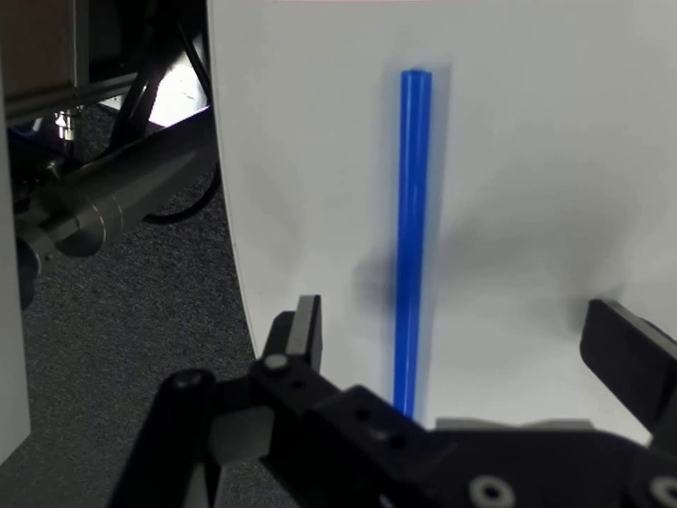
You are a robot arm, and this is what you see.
Measured from the camera, the straw near (411, 239) is 14.8cm away.
Looking at pixel (424, 241) and pixel (472, 61), the one further back is pixel (424, 241).
From where the picture was taken, pixel (106, 383) is about 138.6cm away.
The difference in camera distance, pixel (44, 293) minus pixel (462, 197), is 112.4cm.
The estimated depth of pixel (434, 298) from the camera is 16.5cm.
From where the picture was taken, pixel (48, 479) is about 167.5cm away.
